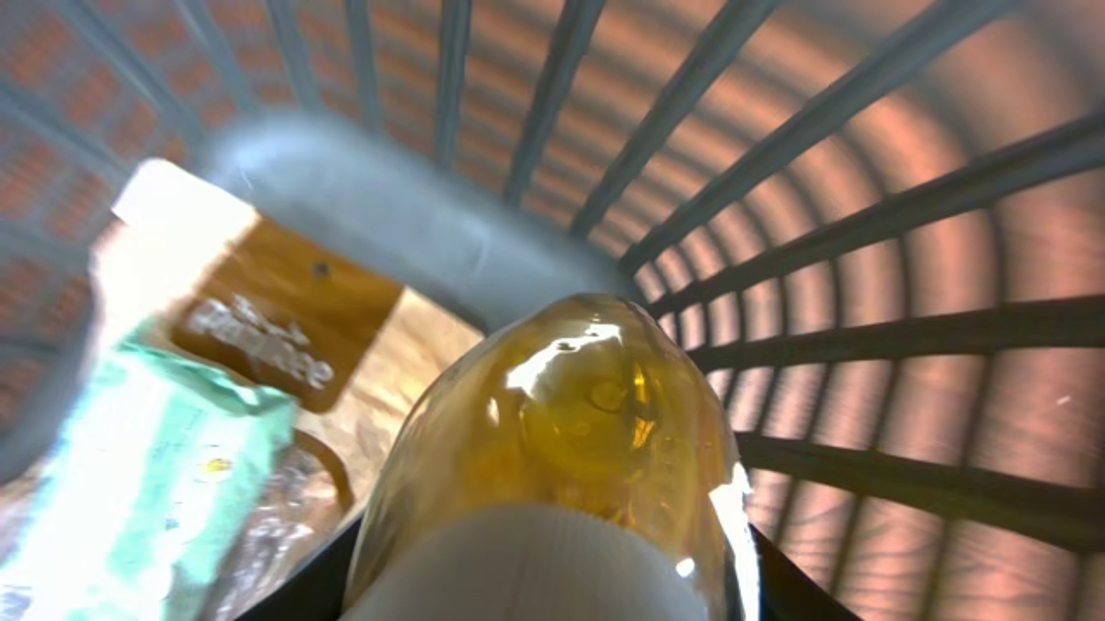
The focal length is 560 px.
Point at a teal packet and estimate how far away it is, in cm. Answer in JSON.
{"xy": [175, 439], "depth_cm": 17.7}
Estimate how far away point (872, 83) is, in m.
0.125
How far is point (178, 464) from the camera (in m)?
0.176
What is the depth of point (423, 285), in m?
0.268
